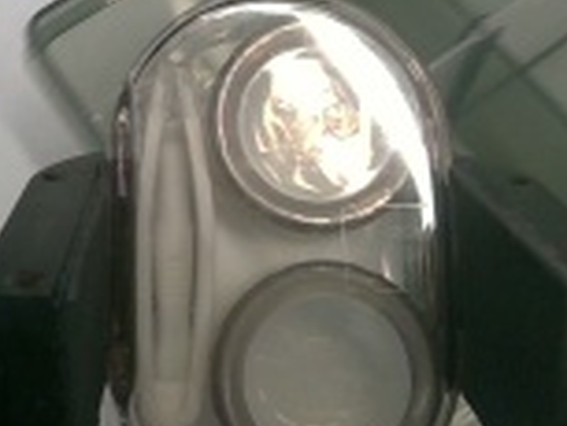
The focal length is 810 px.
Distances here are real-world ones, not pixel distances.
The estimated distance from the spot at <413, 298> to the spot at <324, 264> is 1.0 cm.
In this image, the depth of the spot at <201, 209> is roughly 8.2 cm.
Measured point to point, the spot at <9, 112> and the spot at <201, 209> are 11.2 cm apart.
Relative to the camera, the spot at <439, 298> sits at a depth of 8.5 cm.
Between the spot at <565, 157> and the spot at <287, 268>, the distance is 7.8 cm.
